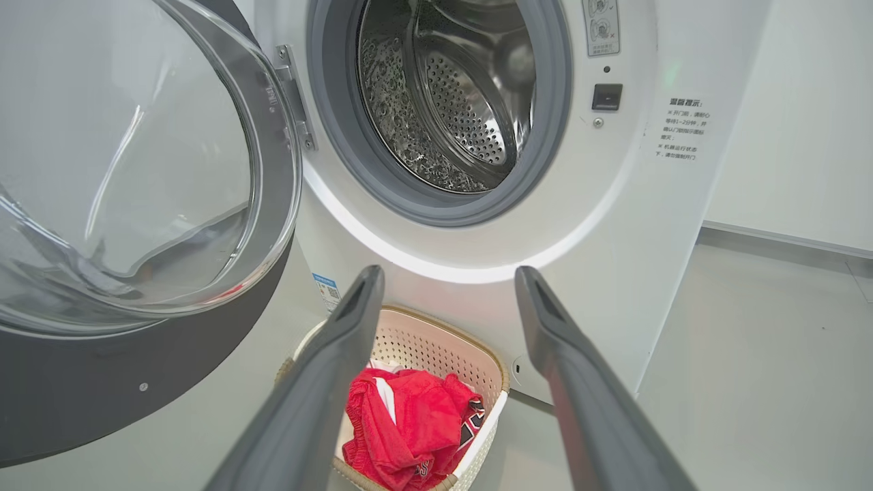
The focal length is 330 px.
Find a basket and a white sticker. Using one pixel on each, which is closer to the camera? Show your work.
Basket: pixel (419, 343), depth ≈ 56.4 cm
White sticker: pixel (604, 28), depth ≈ 26.1 cm
Comparison: 26.1 < 56.4
Closer: white sticker
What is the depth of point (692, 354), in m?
0.60
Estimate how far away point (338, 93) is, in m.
0.45
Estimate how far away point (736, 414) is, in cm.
50.2
